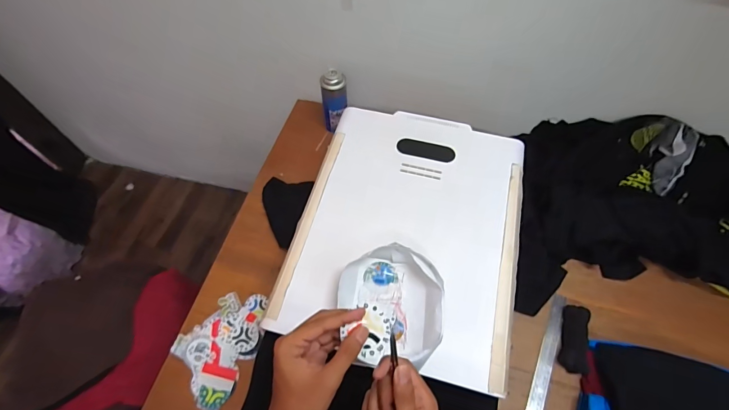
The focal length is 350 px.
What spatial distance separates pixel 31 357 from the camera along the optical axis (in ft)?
4.256

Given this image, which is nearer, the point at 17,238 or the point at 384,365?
the point at 384,365

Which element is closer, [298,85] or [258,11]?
[258,11]

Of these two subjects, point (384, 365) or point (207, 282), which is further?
point (207, 282)

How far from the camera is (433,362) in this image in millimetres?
549

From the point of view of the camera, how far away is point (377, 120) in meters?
0.766

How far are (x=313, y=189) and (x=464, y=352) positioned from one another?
399mm

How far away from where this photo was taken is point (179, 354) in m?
0.688

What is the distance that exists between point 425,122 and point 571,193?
0.361 m

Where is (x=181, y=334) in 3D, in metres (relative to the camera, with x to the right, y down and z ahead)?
(-0.371, 0.263, 0.709)

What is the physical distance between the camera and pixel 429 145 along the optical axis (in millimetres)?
744

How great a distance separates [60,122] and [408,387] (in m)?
2.096

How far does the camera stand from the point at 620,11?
0.755 meters

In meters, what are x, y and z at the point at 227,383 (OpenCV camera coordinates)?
(-0.262, 0.341, 0.670)

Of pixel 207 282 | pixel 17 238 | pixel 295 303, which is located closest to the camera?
pixel 295 303

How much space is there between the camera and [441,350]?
0.563 m

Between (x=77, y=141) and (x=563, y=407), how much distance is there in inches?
87.72

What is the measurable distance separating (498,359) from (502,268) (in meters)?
0.149

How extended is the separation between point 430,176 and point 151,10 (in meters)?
1.587

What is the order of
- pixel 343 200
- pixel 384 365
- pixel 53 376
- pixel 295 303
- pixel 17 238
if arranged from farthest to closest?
1. pixel 17 238
2. pixel 53 376
3. pixel 343 200
4. pixel 295 303
5. pixel 384 365

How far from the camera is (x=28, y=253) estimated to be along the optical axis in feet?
5.268

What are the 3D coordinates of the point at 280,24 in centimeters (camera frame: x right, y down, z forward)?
(-44.7, -96.5, 186.6)

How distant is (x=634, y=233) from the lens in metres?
0.714
